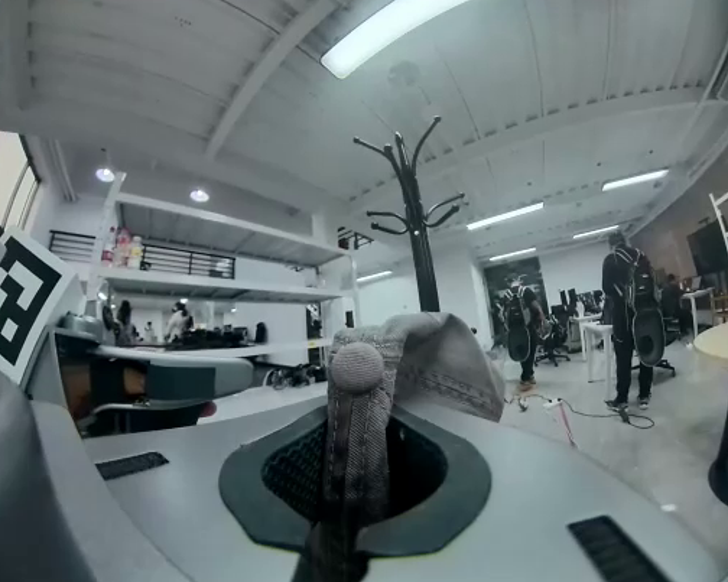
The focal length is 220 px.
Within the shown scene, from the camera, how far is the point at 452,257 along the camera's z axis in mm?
4421

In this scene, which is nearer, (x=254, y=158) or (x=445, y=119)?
(x=445, y=119)

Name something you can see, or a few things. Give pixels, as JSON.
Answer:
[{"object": "cap", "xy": [418, 361]}]

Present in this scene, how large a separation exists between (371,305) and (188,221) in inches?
180.89

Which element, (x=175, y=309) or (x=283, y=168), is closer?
(x=283, y=168)

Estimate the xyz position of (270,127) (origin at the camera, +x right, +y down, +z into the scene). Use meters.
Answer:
(-0.827, -1.465, 1.585)

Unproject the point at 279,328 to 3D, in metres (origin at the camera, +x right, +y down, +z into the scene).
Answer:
(-1.952, 0.873, 4.793)

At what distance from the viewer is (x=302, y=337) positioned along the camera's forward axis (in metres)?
4.348

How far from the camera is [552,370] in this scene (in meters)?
2.549

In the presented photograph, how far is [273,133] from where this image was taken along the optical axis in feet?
5.443

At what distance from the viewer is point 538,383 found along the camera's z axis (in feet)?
7.513

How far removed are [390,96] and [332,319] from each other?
2.191m

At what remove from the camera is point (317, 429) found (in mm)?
75

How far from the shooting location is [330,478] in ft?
0.249

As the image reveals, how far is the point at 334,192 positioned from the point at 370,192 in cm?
48.2

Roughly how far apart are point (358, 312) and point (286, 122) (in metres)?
1.880

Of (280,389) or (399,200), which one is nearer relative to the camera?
(280,389)

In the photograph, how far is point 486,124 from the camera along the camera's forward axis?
1.659 m
